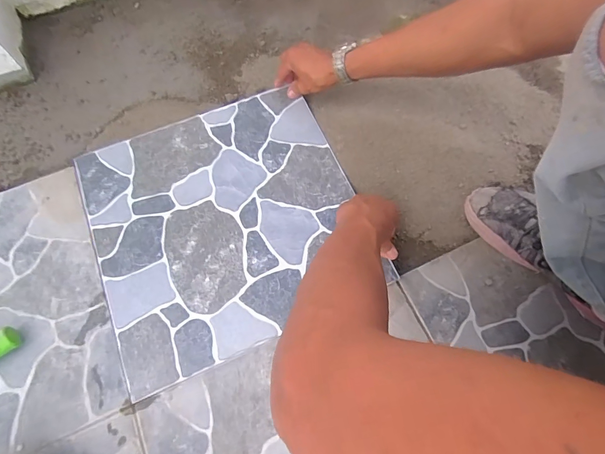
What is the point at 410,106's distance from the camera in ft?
1.929

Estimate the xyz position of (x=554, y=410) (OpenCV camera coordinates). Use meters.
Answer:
(0.072, 0.052, 0.101)

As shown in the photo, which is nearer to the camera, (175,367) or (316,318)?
(316,318)

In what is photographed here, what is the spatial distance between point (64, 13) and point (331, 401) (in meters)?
0.933

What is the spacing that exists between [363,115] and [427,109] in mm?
106

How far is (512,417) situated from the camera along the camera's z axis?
104mm

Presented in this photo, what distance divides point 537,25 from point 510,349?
0.406 m

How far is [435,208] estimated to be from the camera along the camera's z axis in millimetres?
579

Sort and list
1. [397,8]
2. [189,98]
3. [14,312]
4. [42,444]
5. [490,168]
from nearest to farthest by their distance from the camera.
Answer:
[42,444] → [14,312] → [490,168] → [189,98] → [397,8]

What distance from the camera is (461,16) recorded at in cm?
39.1

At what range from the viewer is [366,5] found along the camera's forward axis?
0.780m

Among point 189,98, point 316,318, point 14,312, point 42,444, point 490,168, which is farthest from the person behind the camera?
point 189,98

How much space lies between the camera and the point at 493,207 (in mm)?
533

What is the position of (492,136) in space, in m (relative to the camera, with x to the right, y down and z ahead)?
(0.332, -0.157, 0.603)

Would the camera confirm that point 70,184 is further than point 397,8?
No

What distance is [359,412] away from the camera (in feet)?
0.459

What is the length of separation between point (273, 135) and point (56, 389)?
18.77 inches

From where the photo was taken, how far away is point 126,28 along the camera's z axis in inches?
29.49

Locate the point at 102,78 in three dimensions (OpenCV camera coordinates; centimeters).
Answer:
(-39.2, -29.3, 71.1)

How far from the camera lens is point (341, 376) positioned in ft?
0.532

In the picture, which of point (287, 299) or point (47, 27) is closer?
point (287, 299)

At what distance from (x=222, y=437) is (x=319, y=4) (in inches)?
32.86

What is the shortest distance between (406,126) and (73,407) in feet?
2.055
